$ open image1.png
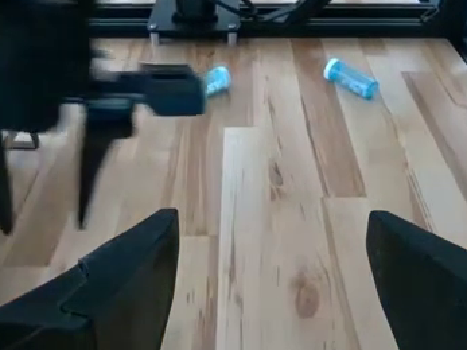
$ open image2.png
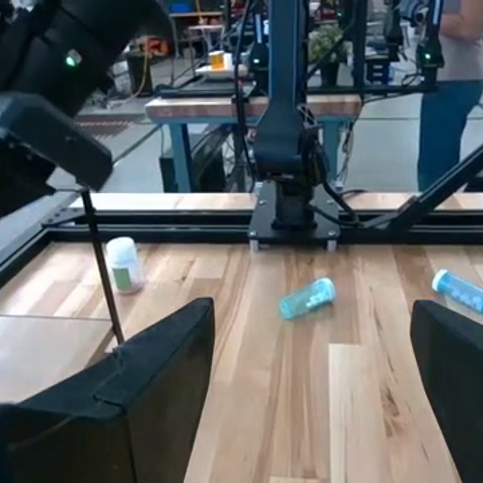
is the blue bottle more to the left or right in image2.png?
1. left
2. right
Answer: 2
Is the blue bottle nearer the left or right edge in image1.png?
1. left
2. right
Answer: 2
